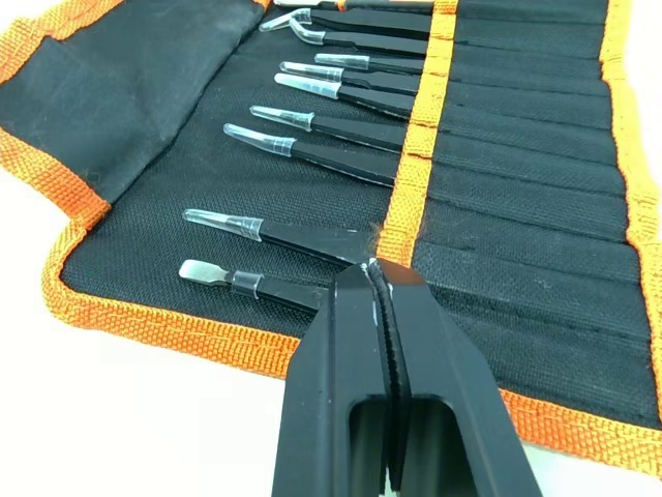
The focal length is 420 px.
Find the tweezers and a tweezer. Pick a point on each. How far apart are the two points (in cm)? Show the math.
Tweezers: pixel (383, 82), depth ≈ 14.3 cm
Tweezer: pixel (394, 104), depth ≈ 13.7 cm
Difference in the image plane ≈ 1.0 cm
Depth difference = 14.3 − 13.7 = 0.6 cm
Total distance = √(difference in the image plane² + depth difference²) = √(1.0² + 0.6²) = 1.2 cm
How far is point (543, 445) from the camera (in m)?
0.08
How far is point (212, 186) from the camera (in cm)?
12.2
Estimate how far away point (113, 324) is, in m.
0.10
